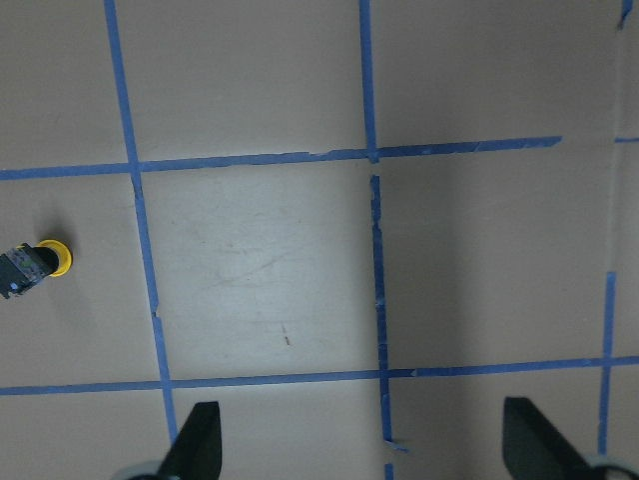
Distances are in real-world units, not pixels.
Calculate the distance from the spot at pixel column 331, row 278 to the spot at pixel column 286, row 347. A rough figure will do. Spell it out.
Four inches
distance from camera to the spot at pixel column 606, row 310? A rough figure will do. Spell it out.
Nineteen inches
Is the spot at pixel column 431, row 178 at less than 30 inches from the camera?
Yes
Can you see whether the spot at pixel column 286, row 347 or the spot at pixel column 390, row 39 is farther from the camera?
The spot at pixel column 286, row 347
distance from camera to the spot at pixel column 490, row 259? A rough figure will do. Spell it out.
Nineteen inches
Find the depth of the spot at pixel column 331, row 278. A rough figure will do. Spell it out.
Nineteen inches
